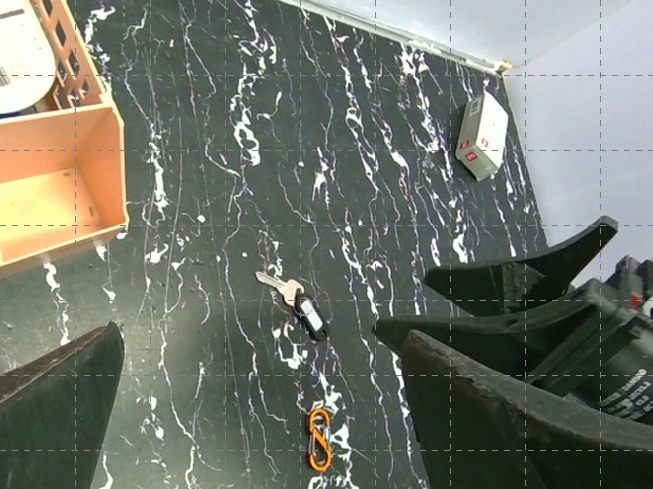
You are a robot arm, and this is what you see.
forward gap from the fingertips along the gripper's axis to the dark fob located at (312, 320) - 0.170 m
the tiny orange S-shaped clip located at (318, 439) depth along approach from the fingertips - 0.076 m
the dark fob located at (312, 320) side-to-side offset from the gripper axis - 0.044 m right
